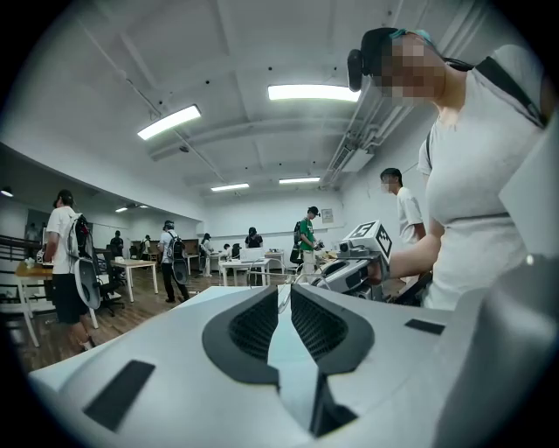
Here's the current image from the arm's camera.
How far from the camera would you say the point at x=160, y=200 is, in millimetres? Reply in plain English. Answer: The range from the camera to the point at x=160, y=200 is 2733 mm.
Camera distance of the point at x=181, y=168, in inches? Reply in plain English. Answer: Relative to the camera, the point at x=181, y=168 sits at a depth of 127.1 in.
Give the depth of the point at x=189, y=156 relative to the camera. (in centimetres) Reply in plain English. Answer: The point at x=189, y=156 is at a depth of 283.6 cm.
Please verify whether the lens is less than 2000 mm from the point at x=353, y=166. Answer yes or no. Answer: No.
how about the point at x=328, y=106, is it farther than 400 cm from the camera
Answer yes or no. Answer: No.
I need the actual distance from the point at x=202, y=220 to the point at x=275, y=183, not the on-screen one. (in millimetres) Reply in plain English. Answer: Taking depth into account, the point at x=202, y=220 and the point at x=275, y=183 are 3135 mm apart.
